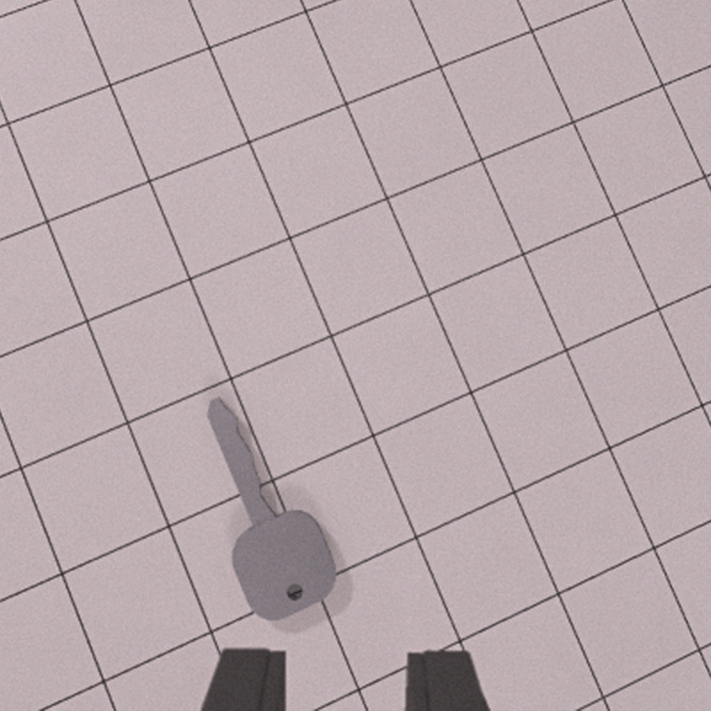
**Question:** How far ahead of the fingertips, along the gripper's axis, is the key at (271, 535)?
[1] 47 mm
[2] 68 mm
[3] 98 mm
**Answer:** [2]

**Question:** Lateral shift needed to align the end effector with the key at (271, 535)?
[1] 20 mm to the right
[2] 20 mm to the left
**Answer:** [2]

